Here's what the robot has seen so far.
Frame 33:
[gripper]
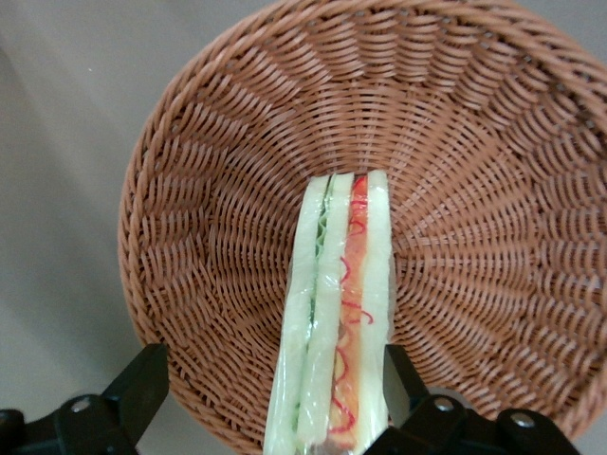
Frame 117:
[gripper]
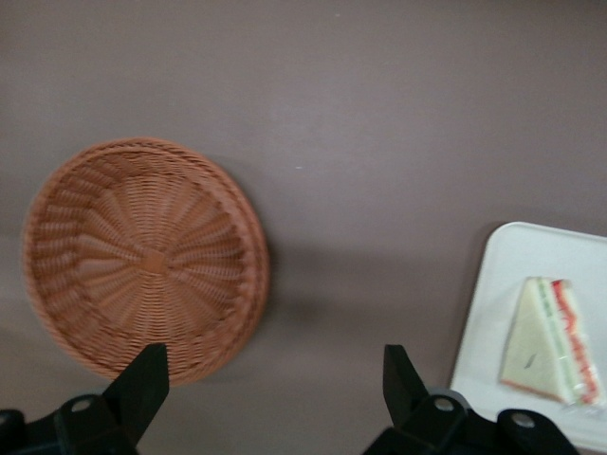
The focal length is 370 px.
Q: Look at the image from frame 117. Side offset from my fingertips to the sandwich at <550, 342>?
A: 27.4 cm to the right
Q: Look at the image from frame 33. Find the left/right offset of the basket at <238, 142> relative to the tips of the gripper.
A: 3.2 cm to the left
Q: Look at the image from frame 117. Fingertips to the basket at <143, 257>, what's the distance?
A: about 35.7 cm
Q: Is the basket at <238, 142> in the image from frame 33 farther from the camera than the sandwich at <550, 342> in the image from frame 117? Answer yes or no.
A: no
